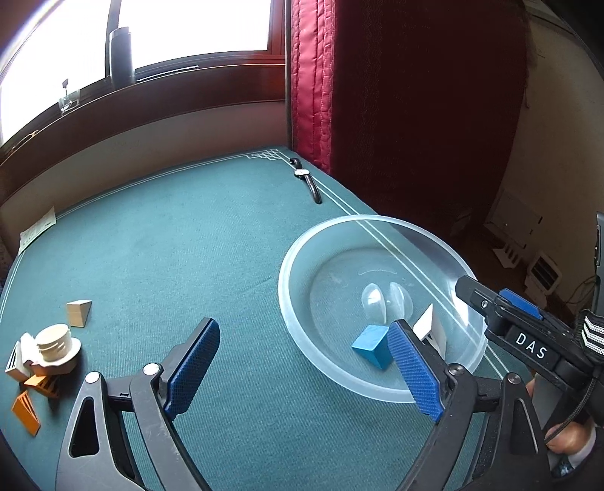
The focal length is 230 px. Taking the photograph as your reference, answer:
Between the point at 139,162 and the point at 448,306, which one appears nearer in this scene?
the point at 448,306

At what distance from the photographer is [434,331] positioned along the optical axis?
0.163 metres

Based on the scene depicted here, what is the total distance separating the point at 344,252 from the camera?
28.4 cm

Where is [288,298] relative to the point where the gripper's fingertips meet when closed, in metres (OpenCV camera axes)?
(-0.011, 0.001, 0.061)

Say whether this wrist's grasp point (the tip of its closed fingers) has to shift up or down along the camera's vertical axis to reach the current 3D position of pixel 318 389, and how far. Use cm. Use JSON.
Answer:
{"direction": "down", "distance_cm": 7.5}

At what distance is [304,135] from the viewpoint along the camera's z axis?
18.77 inches

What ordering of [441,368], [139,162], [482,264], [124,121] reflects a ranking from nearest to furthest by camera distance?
[441,368] < [124,121] < [139,162] < [482,264]

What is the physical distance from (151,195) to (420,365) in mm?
475

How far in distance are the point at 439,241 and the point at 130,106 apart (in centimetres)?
68.0

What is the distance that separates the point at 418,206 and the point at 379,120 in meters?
0.367

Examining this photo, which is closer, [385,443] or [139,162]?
[385,443]

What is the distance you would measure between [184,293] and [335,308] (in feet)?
0.527

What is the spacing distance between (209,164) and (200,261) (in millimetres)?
317

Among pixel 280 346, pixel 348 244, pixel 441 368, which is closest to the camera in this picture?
pixel 441 368

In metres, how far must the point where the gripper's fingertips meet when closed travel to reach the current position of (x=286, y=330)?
0.084

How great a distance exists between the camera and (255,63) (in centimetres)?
50.9

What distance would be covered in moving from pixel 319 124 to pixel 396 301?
367mm

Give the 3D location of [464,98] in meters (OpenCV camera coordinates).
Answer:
(0.537, -0.515, 0.487)

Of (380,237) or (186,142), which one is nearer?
(380,237)

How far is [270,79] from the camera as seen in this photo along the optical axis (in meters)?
0.482

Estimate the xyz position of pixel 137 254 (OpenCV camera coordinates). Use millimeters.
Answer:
(-224, 0, 259)

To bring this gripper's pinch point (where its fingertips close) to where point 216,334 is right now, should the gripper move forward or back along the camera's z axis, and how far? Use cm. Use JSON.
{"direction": "back", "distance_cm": 2.4}

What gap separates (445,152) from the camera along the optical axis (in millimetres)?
586

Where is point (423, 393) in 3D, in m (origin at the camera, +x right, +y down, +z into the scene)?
(0.045, 0.051, 0.066)

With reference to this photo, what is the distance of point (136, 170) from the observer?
44.7cm

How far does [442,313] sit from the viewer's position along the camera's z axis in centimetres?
22.2

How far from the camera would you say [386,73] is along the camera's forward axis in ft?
1.108
